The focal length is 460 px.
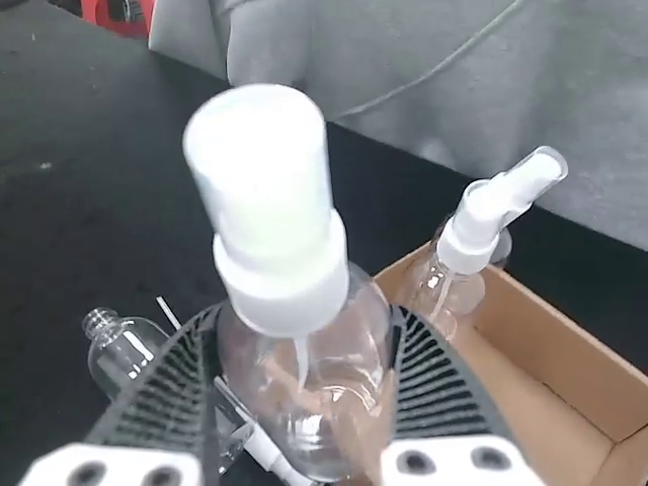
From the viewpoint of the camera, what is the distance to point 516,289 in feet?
0.84

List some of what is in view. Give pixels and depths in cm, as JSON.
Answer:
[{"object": "upright topped bottle", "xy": [305, 376], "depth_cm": 11.0}]

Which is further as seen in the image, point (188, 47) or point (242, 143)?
point (188, 47)

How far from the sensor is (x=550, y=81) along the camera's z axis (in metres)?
0.36

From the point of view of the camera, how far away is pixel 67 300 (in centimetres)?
28.4

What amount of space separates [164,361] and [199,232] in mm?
237

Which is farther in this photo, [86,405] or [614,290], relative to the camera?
[614,290]

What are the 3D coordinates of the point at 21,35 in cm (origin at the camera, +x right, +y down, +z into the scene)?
(-31.9, -21.8, 49.4)

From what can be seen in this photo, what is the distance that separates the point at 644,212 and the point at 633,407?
0.681 feet

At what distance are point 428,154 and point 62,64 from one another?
37.3cm

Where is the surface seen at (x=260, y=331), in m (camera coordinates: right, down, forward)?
(-0.013, 0.021, 0.101)

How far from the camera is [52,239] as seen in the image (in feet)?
1.03

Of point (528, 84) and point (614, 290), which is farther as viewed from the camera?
point (528, 84)

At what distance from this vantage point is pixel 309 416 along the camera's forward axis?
116mm

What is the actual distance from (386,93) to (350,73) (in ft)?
0.12

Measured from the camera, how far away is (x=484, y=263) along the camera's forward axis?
20.6 centimetres

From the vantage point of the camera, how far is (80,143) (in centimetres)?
38.3

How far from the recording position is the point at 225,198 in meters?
0.07
